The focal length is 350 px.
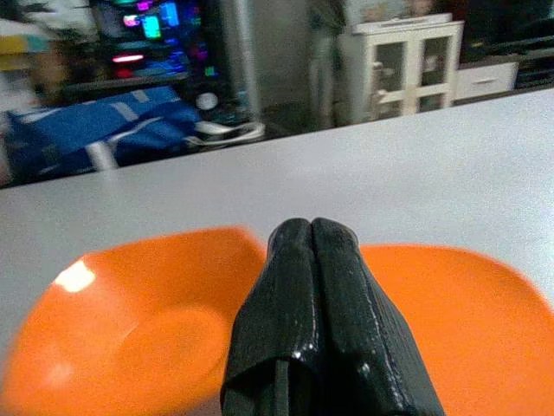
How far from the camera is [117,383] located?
254mm

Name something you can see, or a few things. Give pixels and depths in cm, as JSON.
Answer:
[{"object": "bowl", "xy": [130, 328], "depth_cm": 29.9}]

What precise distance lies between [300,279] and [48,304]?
27.4 cm

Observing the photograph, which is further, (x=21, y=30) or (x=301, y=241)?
(x=21, y=30)

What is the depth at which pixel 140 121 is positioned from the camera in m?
0.75

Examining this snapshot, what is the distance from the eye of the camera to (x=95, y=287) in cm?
29.7

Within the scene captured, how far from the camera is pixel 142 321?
306mm

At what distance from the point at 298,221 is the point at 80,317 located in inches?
10.03

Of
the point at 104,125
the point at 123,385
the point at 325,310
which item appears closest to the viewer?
the point at 325,310

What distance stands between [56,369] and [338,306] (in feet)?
0.82

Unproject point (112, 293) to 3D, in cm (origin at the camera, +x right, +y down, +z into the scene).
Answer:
(-14.5, 7.5, 30.4)

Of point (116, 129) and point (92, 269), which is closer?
point (92, 269)

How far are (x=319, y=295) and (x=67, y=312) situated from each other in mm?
273

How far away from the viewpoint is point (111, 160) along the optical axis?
71.7cm

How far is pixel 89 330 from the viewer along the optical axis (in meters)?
0.28

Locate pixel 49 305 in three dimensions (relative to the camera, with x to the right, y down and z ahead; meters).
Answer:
(-0.174, 0.075, 0.265)

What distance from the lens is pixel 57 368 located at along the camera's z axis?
232mm

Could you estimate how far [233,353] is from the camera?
0.06 m
